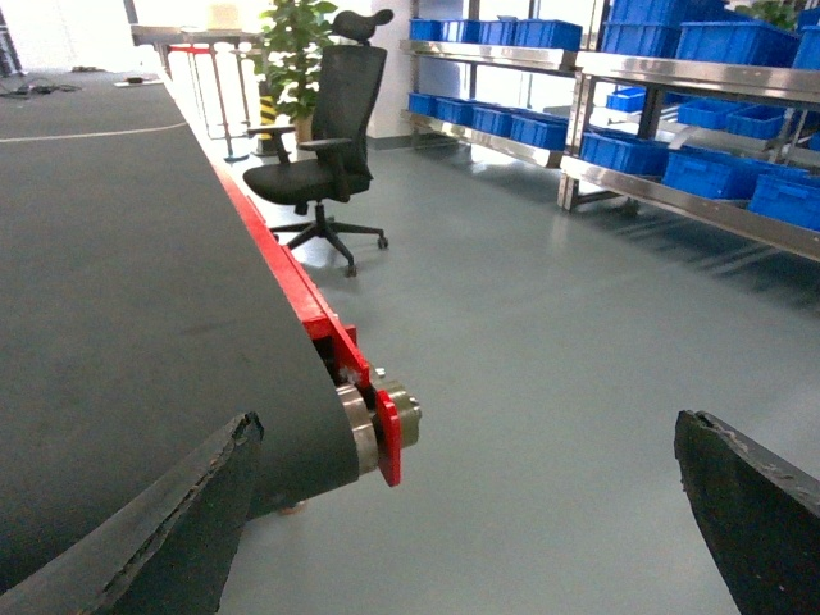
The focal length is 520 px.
In the left-right direction, the end roller located at (x=373, y=429) is displaced from the claw by five centimetres to the left.
Along the tool axis, the end roller located at (x=373, y=429) sits beyond the tool tip by twenty-seven centimetres.
